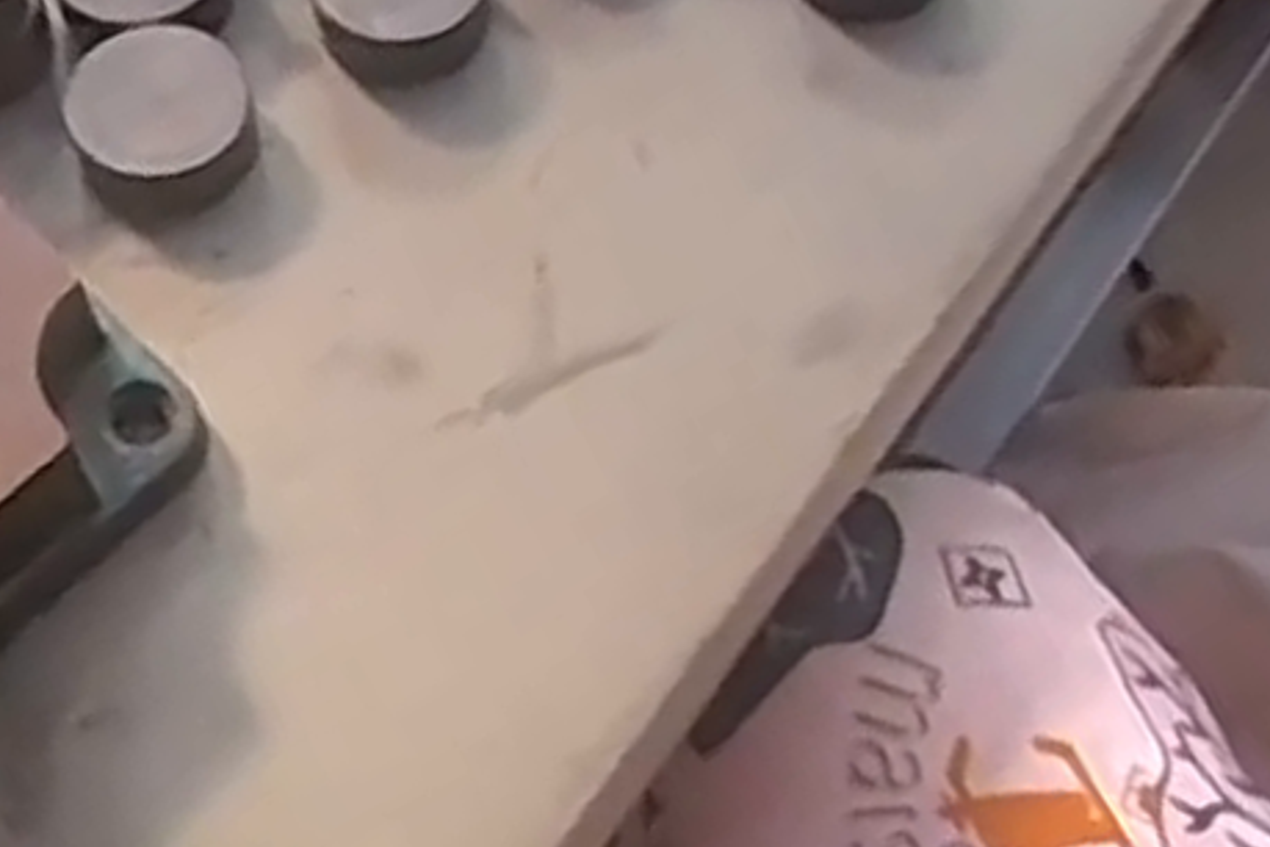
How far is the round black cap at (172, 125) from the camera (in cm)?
35.6
